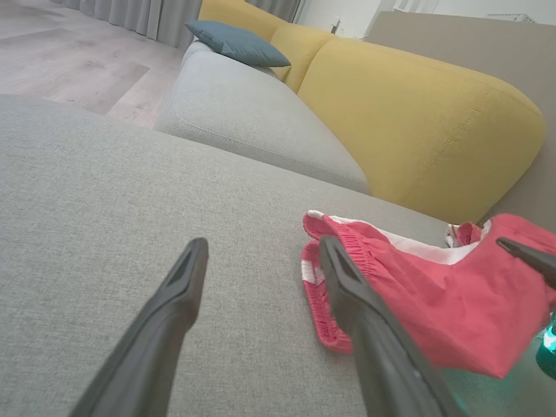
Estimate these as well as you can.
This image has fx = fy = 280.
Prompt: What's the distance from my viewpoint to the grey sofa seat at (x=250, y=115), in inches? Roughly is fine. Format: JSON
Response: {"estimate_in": 28}

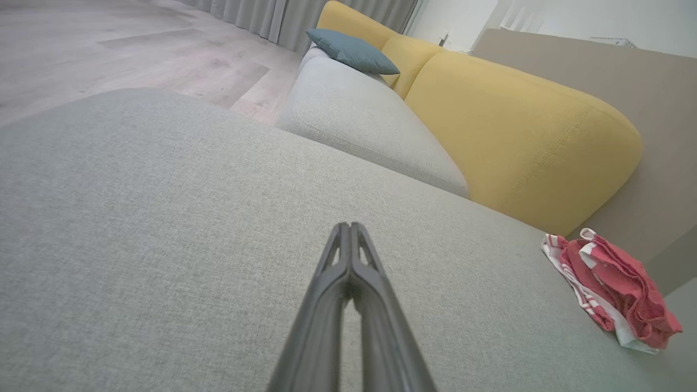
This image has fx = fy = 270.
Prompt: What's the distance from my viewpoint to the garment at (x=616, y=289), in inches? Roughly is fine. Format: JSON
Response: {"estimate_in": 13}

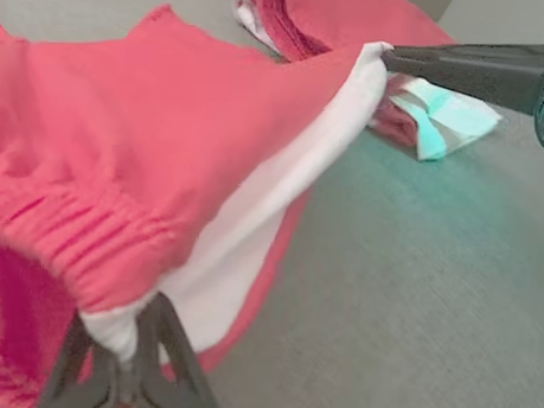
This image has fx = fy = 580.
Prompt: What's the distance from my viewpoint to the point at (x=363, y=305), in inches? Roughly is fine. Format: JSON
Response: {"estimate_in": 11}

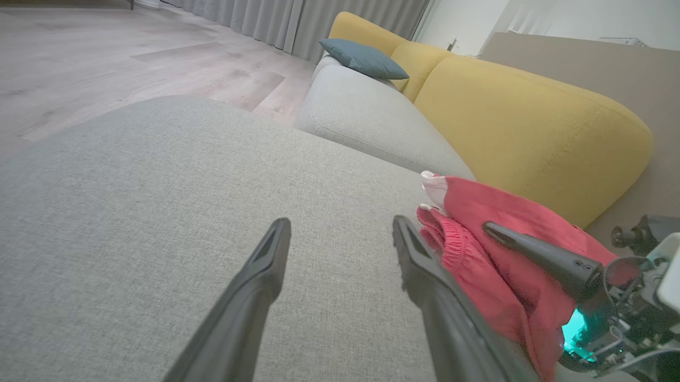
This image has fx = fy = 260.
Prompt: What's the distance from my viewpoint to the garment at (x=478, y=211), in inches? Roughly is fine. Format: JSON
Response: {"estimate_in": 9}

